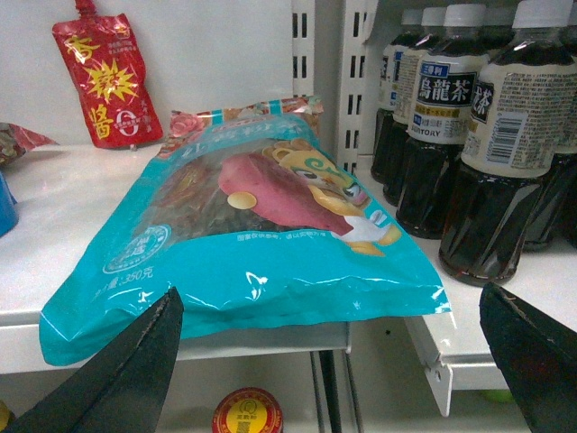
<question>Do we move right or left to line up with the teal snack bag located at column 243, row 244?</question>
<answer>Left!</answer>
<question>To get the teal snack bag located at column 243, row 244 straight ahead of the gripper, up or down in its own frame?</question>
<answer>Down</answer>
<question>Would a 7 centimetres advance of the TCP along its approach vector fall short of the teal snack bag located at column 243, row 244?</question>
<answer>yes</answer>
